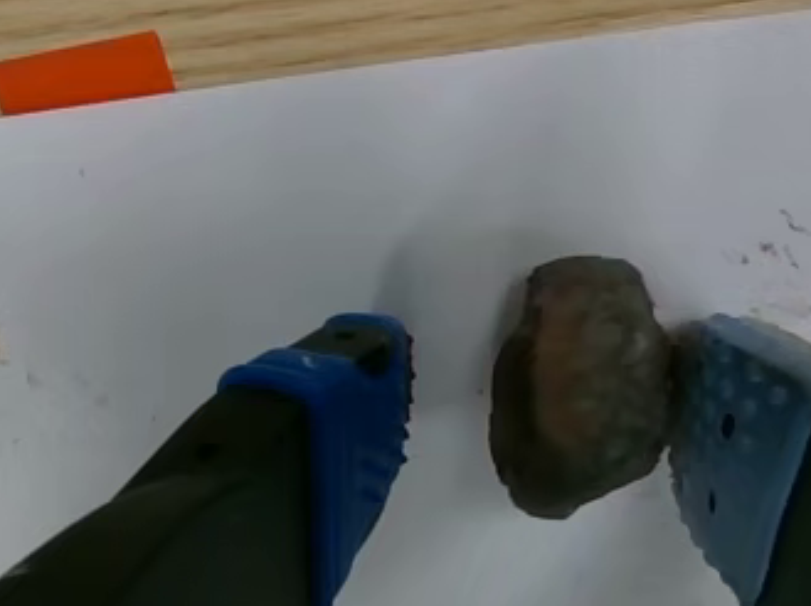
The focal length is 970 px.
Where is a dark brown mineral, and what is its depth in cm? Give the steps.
Pixel: (580, 397)
Opposite edges: (494, 386), (669, 386)
Span in pixels = 669 - 494 = 175 px
Real span ~ 2.2 cm
Depth = focal length * real span / span in pixels = 970 * 2.2 / 175 = 12.2 cm
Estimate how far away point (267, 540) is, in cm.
10.3
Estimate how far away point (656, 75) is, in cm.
10.5
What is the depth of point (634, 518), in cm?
12.8
